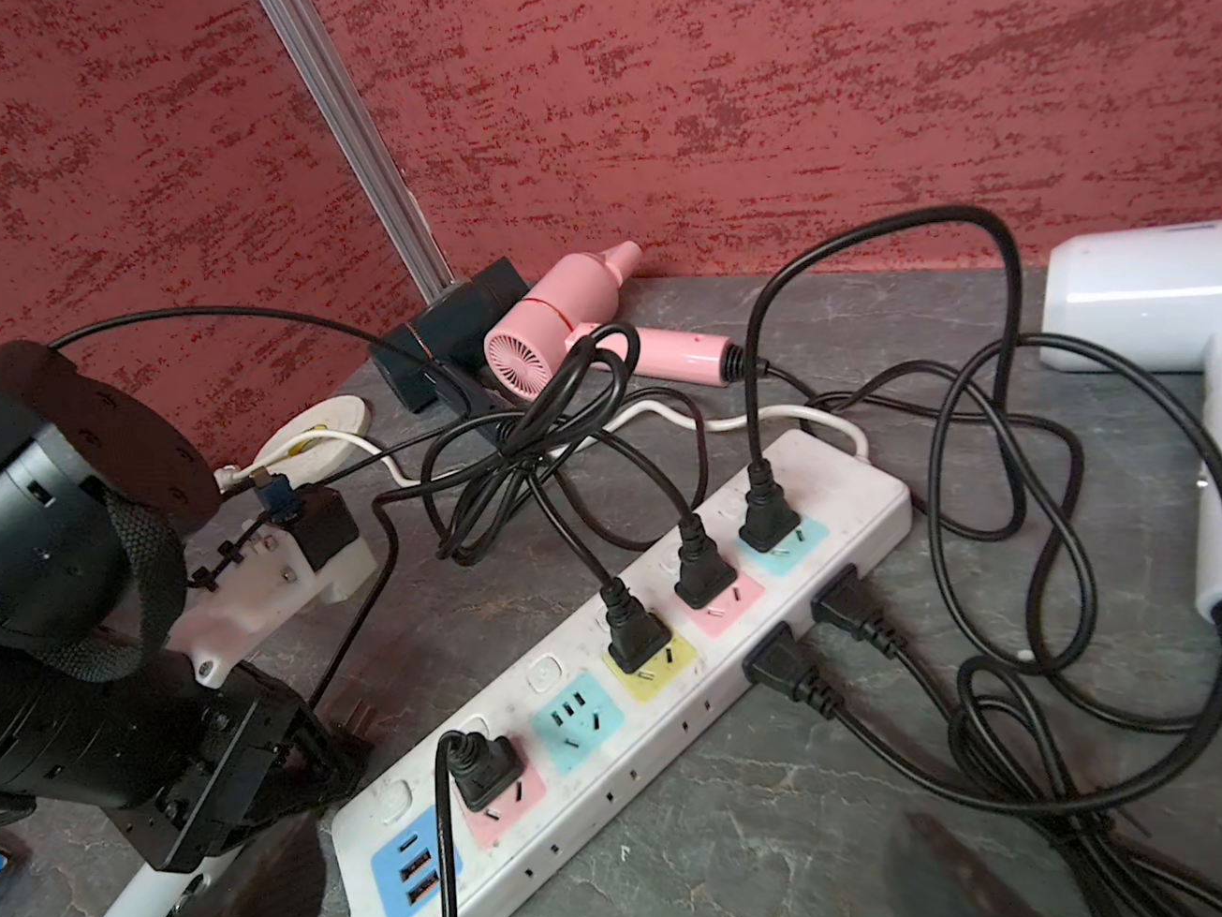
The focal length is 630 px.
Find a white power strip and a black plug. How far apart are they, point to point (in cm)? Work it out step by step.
White power strip: pixel (600, 726), depth ≈ 27.3 cm
Black plug: pixel (706, 573), depth ≈ 29.2 cm
Gap across the image ≈ 7.7 cm
Depth gap = 29.2 − 27.3 = 1.9 cm
Total distance = √(gap across the image² + depth gap²) = √(7.7² + 1.9²) = 7.9 cm
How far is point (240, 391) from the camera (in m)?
0.679
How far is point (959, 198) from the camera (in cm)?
44.3
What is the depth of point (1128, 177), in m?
0.385
